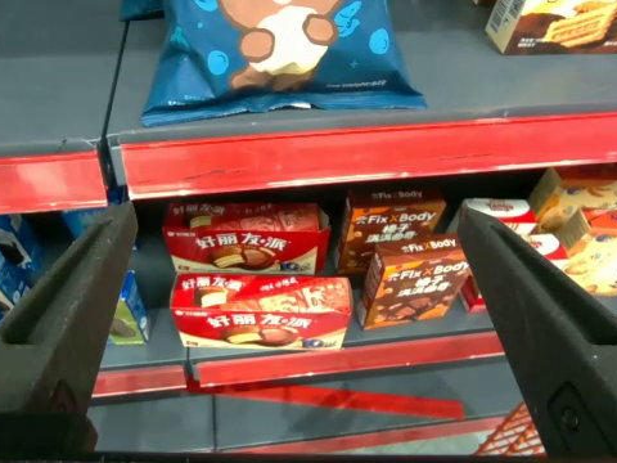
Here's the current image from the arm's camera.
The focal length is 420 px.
Q1. camera to the spot at pixel [145, 291] distance pls
Report lengths in meters. A rough figure will do. Answer in JSON.
A1. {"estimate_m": 0.74}

Q2. I want to know how far the spot at pixel [594, 274] is from the camera. Report lengths in meters. A rough figure will do. Answer in JSON.
A2. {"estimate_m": 0.79}

Q3. Measured from the camera, is the spot at pixel [586, 378] farther than the spot at pixel [163, 85]? Answer in JSON.
A3. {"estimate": false}

